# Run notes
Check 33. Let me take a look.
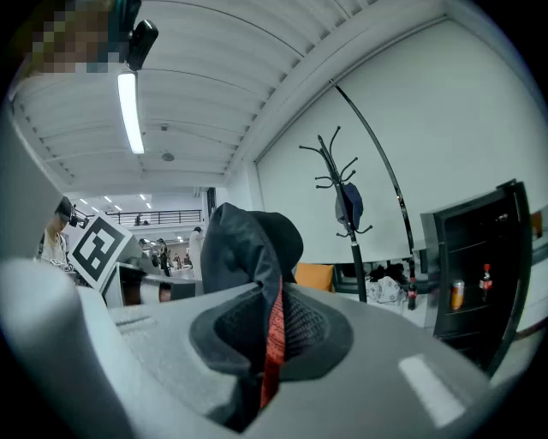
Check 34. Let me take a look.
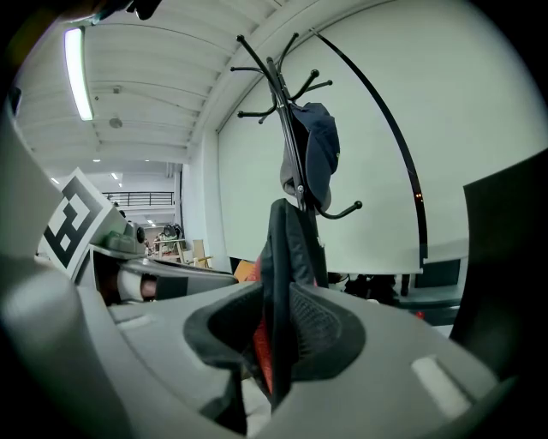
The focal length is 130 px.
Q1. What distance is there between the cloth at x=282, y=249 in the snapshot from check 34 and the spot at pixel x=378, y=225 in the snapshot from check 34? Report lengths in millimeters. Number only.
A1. 525

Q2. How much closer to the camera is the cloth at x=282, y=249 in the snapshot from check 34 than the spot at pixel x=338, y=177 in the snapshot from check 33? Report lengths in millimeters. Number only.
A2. 586

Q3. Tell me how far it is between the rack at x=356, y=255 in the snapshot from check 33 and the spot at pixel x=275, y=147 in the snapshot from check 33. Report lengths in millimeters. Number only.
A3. 1789

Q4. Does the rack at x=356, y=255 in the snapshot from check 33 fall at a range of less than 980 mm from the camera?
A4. yes

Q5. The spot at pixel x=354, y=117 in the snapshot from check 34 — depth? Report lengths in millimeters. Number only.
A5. 472

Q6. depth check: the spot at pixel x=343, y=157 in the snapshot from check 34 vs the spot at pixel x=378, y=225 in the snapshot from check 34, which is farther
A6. spot at pixel x=343, y=157 in the snapshot from check 34

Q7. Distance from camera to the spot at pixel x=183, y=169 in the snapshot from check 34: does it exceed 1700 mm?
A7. yes

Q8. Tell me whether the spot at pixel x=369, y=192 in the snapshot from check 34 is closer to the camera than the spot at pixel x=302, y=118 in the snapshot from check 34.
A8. no

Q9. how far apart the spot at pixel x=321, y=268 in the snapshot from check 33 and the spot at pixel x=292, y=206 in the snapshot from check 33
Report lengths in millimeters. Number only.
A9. 827

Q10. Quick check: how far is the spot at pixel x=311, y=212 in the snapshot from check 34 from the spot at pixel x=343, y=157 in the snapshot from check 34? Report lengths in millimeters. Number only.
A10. 462

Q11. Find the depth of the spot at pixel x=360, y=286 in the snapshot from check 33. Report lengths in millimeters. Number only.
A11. 627

